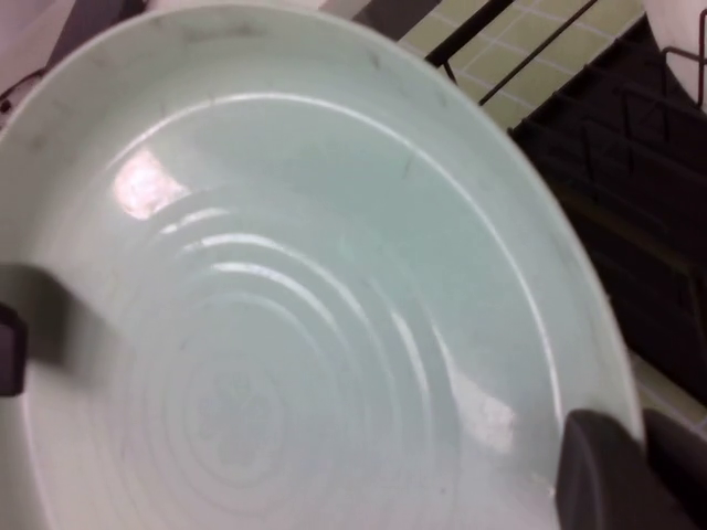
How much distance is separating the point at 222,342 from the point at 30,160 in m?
0.077

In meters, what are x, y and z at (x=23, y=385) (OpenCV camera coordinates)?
(-0.103, 0.034, 0.213)

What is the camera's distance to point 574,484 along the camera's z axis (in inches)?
4.29

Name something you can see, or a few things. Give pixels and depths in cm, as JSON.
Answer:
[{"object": "rack", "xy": [652, 221], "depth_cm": 39.7}, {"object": "plate", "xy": [310, 310], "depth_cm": 17.4}]

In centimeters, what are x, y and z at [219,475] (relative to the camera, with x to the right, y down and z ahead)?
(-3.6, 5.4, 18.4)

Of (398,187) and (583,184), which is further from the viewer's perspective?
(583,184)

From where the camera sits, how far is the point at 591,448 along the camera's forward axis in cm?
10.1

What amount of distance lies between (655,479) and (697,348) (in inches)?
11.19

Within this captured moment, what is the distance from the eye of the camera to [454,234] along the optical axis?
153mm

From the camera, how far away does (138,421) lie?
0.199m

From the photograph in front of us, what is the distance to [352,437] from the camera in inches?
6.57

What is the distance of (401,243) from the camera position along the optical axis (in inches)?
6.37

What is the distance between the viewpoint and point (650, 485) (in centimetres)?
9.0

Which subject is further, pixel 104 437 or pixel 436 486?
pixel 104 437

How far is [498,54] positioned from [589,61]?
80mm

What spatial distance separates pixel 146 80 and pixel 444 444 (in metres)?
0.122

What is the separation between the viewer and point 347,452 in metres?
0.168

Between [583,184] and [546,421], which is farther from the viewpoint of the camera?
[583,184]
